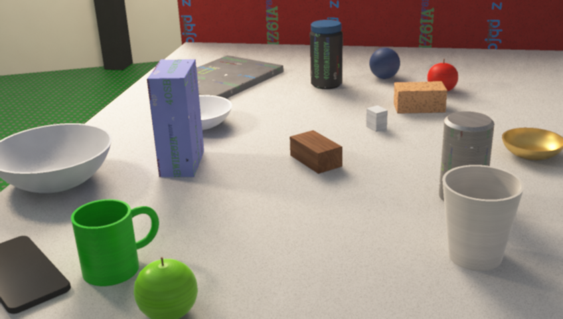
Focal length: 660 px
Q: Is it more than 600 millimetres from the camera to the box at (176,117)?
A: yes
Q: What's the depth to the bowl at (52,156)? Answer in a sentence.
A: The bowl at (52,156) appears at a camera distance of 1094 millimetres.
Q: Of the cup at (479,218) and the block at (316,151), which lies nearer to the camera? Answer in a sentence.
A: Of the cup at (479,218) and the block at (316,151), the shallower in depth is the cup.
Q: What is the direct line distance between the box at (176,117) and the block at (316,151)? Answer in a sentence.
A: The box at (176,117) and the block at (316,151) are 221 millimetres apart.
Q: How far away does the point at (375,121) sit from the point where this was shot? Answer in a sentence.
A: The camera sees the point at (375,121) at a depth of 1173 millimetres.
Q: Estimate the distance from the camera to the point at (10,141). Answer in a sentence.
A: Looking through the camera, the point at (10,141) is about 1062 millimetres away.
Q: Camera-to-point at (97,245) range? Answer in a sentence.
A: The z-distance from the camera to the point at (97,245) is 763 millimetres.
